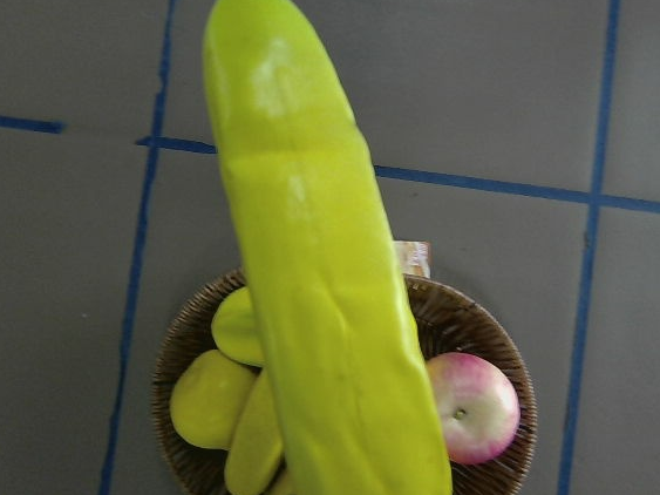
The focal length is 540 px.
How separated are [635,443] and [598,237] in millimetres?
185

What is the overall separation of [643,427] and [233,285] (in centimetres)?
38.1

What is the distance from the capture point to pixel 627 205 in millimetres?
487

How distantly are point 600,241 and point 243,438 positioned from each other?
350mm

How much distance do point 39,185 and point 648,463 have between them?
0.61 meters

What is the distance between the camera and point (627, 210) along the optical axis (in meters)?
0.49

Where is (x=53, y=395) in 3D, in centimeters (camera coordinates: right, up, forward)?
(-25.6, -13.7, 50.2)

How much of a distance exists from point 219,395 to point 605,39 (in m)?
0.46

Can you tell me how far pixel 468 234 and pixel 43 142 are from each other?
40.4cm

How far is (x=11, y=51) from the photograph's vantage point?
0.51 metres

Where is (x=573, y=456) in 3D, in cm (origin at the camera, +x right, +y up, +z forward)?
(21.6, -18.5, 48.5)

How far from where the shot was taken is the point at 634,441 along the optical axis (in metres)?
0.48

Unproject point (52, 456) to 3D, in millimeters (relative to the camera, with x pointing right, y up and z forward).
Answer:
(-256, -193, 502)

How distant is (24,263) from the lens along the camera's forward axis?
1.654 ft

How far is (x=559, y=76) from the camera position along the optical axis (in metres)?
0.49

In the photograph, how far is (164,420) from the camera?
1.501ft

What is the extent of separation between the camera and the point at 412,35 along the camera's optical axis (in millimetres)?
496

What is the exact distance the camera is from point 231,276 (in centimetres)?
45.3
